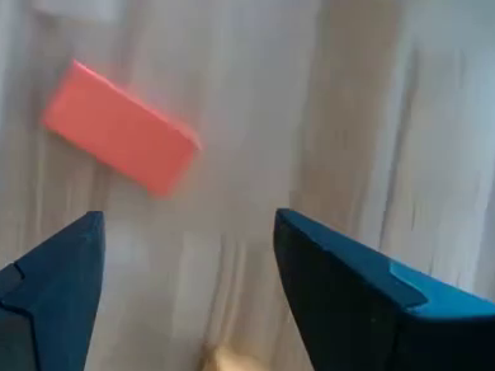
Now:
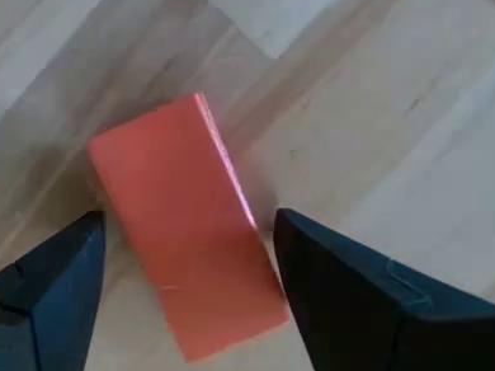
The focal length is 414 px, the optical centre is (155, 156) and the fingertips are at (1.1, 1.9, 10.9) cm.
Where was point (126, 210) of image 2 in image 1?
[90, 141]
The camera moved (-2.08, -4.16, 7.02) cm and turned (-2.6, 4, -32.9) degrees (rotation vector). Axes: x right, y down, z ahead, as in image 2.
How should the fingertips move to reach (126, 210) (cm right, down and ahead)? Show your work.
In image 1: (90, 141)
Lens distortion: small
With the camera's turn undone = (90, 141) rotated by (2.6, -4, 32.9) degrees = (86, 81)
Shift in y = 81 - 210 = -129 px
Pixels from centre = 81 - 156 = -75 px
Depth = (focal length * move down - pixels from centre * move ahead) / shift = (414 * (-4.16) - (-75) * 7.02) / (-129) = (-1722.24 - (-526.5)) / (-129) = -1195.74 / (-129) = 9.3 cm
Right of the camera = (x - centre x) * depth / focal length = (126 - 155) * 9.3 / 414 = -0.7 cm
Down from the camera = (y - centre y) * depth / focal length = (210 - 156) * 9.3 / 414 = 1.2 cm
Offset = (right, down, depth) - fingertips = (-0.7, 1.2, 9.3) - (1.1, 1.9, 10.9) = (-1.8, -0.7, -1.6) cm
Between the fingers? maybe
